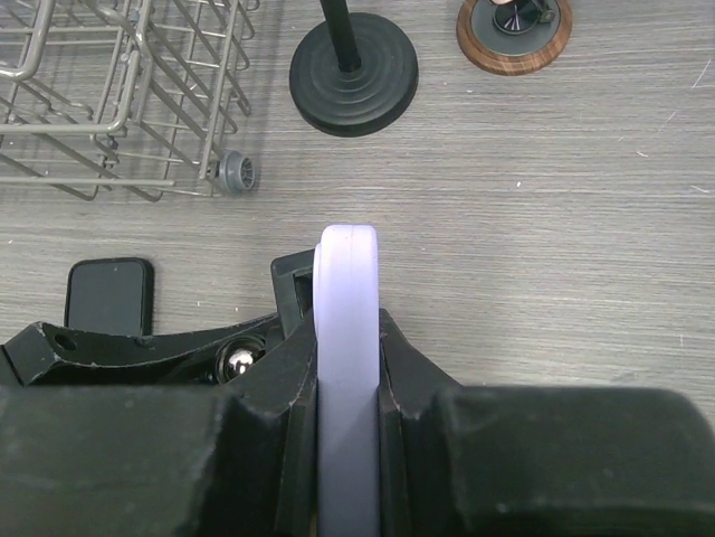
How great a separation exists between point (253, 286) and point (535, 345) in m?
0.225

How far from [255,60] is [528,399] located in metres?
0.432

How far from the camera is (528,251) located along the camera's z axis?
333 millimetres

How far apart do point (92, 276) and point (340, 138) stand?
9.63 inches

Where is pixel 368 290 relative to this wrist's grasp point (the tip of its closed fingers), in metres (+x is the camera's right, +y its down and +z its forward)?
(0.005, -0.014, -0.062)

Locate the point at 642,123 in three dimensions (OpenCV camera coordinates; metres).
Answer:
(0.221, -0.112, 0.337)

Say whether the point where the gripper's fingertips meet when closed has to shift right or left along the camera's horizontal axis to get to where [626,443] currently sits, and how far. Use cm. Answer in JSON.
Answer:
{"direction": "right", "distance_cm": 2.2}

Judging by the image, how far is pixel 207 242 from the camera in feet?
1.228

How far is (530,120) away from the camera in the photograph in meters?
0.351

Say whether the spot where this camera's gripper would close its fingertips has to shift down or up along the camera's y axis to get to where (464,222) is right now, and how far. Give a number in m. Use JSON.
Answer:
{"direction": "up", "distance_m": 0.054}

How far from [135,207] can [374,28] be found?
0.857ft

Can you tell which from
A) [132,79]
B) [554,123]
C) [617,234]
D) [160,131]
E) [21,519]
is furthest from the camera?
[160,131]

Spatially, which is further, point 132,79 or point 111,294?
point 111,294

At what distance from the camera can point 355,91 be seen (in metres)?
0.360

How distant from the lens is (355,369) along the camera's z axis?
0.085 meters

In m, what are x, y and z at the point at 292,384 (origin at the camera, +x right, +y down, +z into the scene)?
(-0.013, 0.022, 0.083)

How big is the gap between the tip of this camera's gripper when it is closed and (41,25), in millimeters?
171

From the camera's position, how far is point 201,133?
0.288m

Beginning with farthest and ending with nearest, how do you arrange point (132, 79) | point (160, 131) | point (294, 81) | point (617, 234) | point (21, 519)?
point (160, 131)
point (294, 81)
point (617, 234)
point (132, 79)
point (21, 519)

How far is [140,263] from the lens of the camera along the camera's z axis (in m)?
0.369

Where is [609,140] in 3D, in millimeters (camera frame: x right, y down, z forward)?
(196, -100, 339)

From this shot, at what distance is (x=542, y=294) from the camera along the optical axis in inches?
12.85

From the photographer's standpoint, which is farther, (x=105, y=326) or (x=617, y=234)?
(x=105, y=326)

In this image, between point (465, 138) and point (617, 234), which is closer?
point (617, 234)

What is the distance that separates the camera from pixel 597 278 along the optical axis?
323mm

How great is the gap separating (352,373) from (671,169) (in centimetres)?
35.3

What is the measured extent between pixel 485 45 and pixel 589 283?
8.25 inches
